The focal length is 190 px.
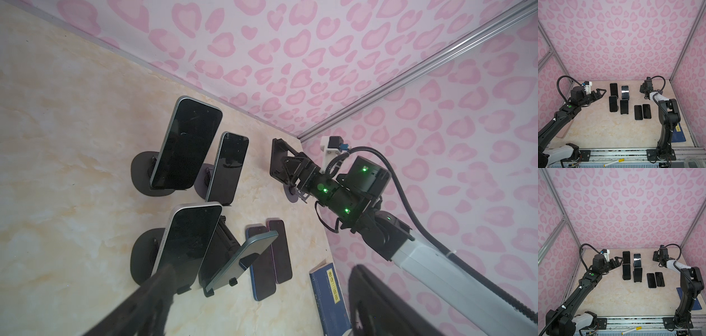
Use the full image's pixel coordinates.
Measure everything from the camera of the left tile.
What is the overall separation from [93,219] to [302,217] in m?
0.560

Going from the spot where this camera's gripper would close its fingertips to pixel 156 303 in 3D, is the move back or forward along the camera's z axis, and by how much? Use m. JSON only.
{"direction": "back", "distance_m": 0.017}

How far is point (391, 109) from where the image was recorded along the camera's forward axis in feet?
2.295

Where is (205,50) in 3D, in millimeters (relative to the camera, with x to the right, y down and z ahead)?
(-135, -262, 446)

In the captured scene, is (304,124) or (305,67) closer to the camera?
(305,67)

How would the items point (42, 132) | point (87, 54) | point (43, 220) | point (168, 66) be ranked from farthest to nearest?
point (168, 66) → point (87, 54) → point (42, 132) → point (43, 220)

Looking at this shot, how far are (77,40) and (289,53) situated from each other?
44.0cm

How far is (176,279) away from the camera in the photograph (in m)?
0.266

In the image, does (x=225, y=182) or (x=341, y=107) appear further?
(x=341, y=107)

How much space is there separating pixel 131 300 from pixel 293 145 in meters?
0.791

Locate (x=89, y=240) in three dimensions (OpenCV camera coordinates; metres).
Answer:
(-0.234, 0.092, 0.256)

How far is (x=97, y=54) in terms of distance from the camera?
1.141 ft

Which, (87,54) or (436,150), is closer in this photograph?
(87,54)

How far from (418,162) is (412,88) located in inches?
9.75

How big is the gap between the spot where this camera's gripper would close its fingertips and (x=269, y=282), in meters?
0.410

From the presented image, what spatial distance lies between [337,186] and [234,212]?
0.243 metres

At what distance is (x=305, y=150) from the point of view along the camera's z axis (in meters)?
0.923

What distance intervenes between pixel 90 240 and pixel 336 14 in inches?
24.44

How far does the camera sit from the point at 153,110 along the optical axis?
392 mm

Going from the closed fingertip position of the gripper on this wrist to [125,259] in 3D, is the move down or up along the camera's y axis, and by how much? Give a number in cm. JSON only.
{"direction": "down", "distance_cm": 7.5}

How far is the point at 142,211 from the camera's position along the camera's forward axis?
313 mm

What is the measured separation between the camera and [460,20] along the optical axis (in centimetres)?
52.6

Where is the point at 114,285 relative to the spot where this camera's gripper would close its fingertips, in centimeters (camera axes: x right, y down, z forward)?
(-20.0, 10.1, 16.3)

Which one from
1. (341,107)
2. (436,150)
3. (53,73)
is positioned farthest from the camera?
(341,107)

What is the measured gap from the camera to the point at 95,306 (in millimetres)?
238

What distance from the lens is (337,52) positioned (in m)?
0.534

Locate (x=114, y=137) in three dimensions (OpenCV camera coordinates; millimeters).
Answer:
(-251, -49, 322)
